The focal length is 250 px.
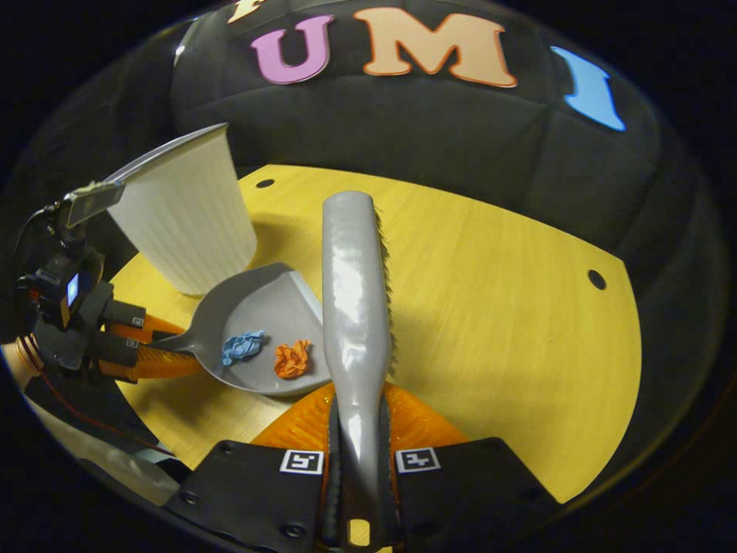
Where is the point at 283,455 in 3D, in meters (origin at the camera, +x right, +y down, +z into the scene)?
(-0.026, 0.063, 0.057)

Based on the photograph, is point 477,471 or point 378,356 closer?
point 477,471

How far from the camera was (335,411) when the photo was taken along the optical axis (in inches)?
3.79

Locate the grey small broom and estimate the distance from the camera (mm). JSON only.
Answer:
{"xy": [355, 284], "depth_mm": 123}

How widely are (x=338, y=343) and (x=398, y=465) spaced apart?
0.07 m

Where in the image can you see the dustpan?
(262,307)

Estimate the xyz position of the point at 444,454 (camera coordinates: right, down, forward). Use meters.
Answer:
(0.026, 0.063, 0.059)

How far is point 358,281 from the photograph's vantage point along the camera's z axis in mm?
124

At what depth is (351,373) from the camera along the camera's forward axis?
103mm

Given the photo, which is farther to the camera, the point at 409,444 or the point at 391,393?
the point at 391,393

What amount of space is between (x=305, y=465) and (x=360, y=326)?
72 millimetres

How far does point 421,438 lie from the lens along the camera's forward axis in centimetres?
7.6

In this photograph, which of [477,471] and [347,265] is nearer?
[477,471]

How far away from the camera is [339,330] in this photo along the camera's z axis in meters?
0.11

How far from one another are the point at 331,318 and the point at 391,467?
7.9cm

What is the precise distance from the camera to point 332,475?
5.4 centimetres

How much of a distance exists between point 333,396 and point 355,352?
0.097 ft

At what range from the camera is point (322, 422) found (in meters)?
0.09

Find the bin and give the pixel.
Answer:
[185,215]

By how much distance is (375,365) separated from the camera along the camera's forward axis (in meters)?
0.10
